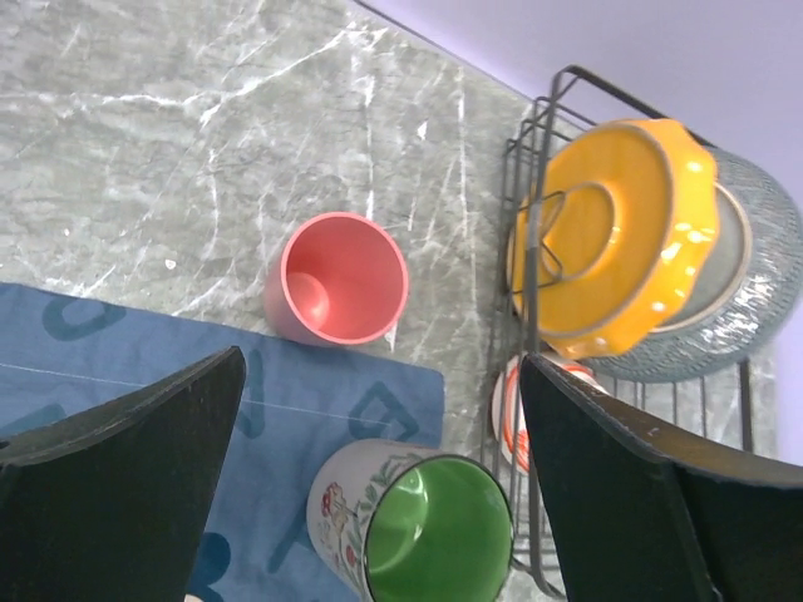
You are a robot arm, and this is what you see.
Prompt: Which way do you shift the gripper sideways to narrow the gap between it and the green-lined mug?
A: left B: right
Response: B: right

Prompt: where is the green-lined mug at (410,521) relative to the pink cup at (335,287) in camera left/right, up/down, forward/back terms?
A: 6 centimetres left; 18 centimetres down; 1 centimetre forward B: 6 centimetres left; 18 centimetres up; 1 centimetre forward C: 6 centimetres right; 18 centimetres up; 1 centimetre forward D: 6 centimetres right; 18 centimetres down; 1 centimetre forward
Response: D: 6 centimetres right; 18 centimetres down; 1 centimetre forward

